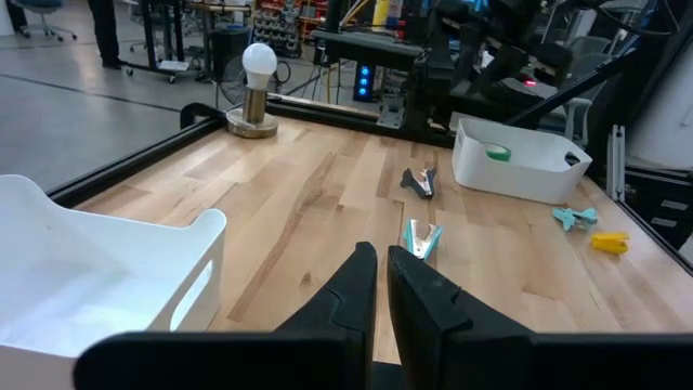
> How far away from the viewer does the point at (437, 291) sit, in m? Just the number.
0.073
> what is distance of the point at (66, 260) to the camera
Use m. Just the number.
0.311
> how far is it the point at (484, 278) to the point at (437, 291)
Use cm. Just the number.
35.1
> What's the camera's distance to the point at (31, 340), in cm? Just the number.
26.0
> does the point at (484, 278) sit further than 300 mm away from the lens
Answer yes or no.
yes
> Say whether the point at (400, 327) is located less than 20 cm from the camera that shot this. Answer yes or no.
yes
